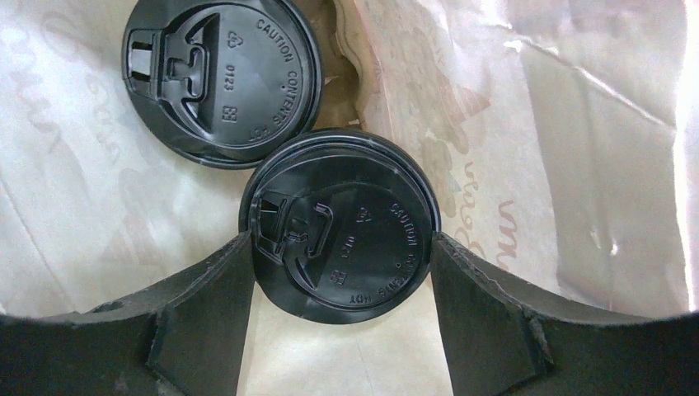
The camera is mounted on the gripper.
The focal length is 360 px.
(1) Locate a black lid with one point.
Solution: (341, 227)
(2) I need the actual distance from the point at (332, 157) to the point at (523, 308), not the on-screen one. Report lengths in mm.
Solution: 84
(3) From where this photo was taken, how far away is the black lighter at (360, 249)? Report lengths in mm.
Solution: not in frame
